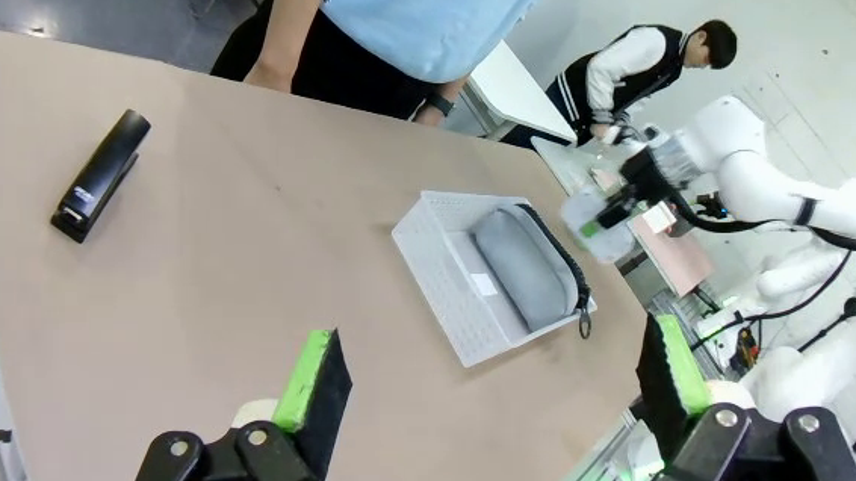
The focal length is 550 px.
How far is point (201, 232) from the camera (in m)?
0.46
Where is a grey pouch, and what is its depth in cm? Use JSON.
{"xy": [545, 282], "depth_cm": 75.3}
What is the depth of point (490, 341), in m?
0.58
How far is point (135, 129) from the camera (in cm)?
40.4
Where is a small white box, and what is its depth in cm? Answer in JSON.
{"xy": [474, 310], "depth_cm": 59.5}
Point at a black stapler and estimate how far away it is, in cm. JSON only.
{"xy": [100, 176], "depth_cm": 36.2}
